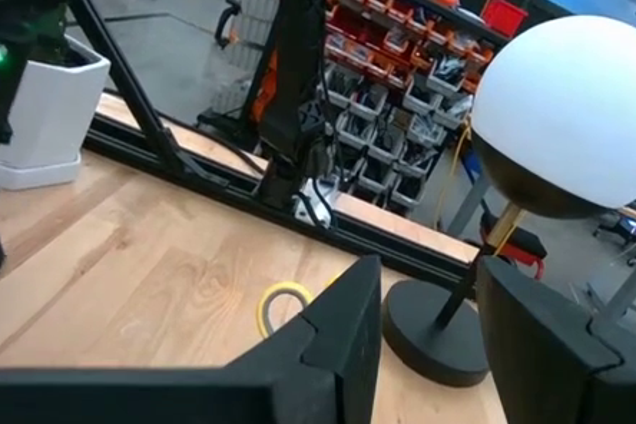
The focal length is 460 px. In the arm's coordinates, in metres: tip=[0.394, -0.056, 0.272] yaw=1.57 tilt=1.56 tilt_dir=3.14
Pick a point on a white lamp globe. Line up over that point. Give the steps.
White lamp globe: pixel (577, 112)
Spot straight below the gripper: below the picture
Offset right in the picture ≈ 0.152 m
Offset up in the picture ≈ 0.304 m
Picture right, in the arm's axes = (cos(yaw), sin(yaw)) = (cos(1.57), sin(1.57)) = (0.001, 1.000)
Picture up, in the arm's axes = (-sin(yaw), cos(yaw)) = (-1.000, 0.001)
Move = offset right × picture right + offset up × picture up = 0.152 × (0.001, 1.000) + 0.304 × (-1.000, 0.001) = (-0.304, 0.152) m
Target = tip + move = (0.394, -0.056) + (-0.304, 0.152) = (0.090, 0.096) m
Length of the move = √((-0.304)² + 0.152²) = 0.340 m
Lined up already (within 0.02 m)? 0.340 ≥ 0.02, so no
